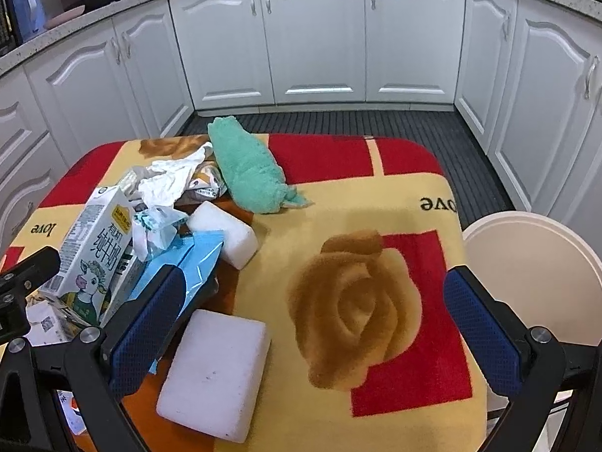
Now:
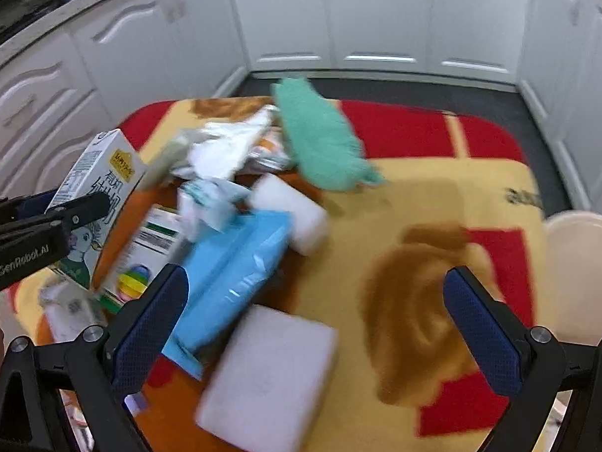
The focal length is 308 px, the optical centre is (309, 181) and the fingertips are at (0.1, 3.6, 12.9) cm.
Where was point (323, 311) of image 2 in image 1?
[257, 312]
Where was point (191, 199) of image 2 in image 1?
[141, 225]
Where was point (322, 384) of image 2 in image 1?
[259, 372]
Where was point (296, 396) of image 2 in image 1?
[239, 384]
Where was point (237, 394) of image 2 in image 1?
[190, 384]
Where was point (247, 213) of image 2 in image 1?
[187, 235]
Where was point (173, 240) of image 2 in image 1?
[128, 261]
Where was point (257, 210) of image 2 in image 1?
[195, 231]
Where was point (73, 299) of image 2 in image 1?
[47, 317]
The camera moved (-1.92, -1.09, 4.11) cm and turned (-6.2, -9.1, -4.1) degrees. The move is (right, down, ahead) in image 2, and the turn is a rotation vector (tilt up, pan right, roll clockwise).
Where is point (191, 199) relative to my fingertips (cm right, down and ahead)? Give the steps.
Match in image 1: (141, 225)
Lens distortion: too large to triangulate
Depth: about 20.7 cm
Right of the camera: about -8.4 cm
Down from the camera: about 1.3 cm
From the fingertips = (right, down, depth) - fingertips = (-8.4, 1.3, 20.7) - (0.1, 3.6, 12.9) = (-8.5, -2.3, 7.8) cm
Between the fingers? no
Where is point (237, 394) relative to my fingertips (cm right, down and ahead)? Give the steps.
Match in image 1: (190, 384)
Lens distortion: noticeable, but triangulation still works here
Corrected for the turn = (190, 384) rotated by (6.2, 9.1, 4.1) degrees = (237, 325)
Disparity in y = 325 - 394 = -69 px
Pixels from centre = 325 - 181 = 144 px
Depth = (focal length * move down - pixels from centre * move ahead) / disparity = (308 * (-1.09) - 144 * 4.11) / (-69) = (-335.72 - 591.84) / (-69) = -927.56 / (-69) = 13.4 cm
Right of the camera: about -3.9 cm
Down from the camera: about 11.5 cm
From the fingertips = (right, down, depth) - fingertips = (-3.9, 11.5, 13.4) - (0.1, 3.6, 12.9) = (-4.0, 7.9, 0.5) cm
Between the fingers? no
